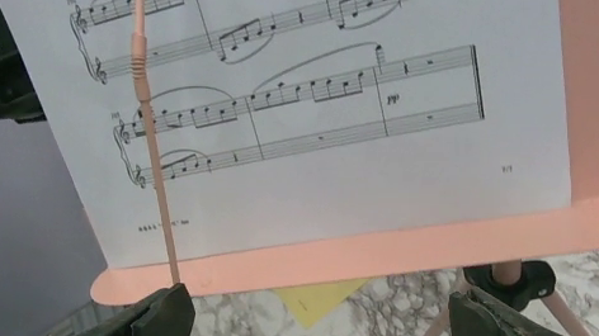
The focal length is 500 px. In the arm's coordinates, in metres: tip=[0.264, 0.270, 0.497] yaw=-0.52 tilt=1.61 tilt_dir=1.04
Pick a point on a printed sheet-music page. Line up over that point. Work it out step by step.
Printed sheet-music page: pixel (355, 79)
Where the gripper would land: below the image
Error right in the image ≈ 0.017 m
Error up in the image ≈ 0.080 m
Image right, in the arm's axes = (cos(yaw), sin(yaw)) = (cos(-0.52), sin(-0.52)) = (0.868, -0.497)
Image up, in the arm's axes = (-sin(yaw), cos(yaw)) = (0.497, 0.868)
Move = error right × image right + error up × image up = 0.017 × (0.868, -0.497) + 0.080 × (0.497, 0.868) = (0.055, 0.061) m
Goal = tip + move = (0.264, 0.270) + (0.055, 0.061) = (0.319, 0.331) m
Length of the move = √(0.055² + 0.061²) = 0.082 m
Lined up before moving (within 0.02 m)? 0.082 ≥ 0.02, so no
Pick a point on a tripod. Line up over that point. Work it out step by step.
Tripod: pixel (517, 282)
Where the gripper would land: below the image
Error right in the image ≈ 0.088 m
Error up in the image ≈ 0.114 m
Image right, in the arm's axes = (cos(yaw), sin(yaw)) = (cos(-0.52), sin(-0.52)) = (0.868, -0.497)
Image up, in the arm's axes = (-sin(yaw), cos(yaw)) = (0.497, 0.868)
Move = error right × image right + error up × image up = 0.088 × (0.868, -0.497) + 0.114 × (0.497, 0.868) = (0.133, 0.055) m
Goal = tip + move = (0.264, 0.270) + (0.133, 0.055) = (0.397, 0.325) m
Length of the move = √(0.133² + 0.055²) = 0.144 m
Lined up before moving (within 0.02 m)? 0.144 ≥ 0.02, so no
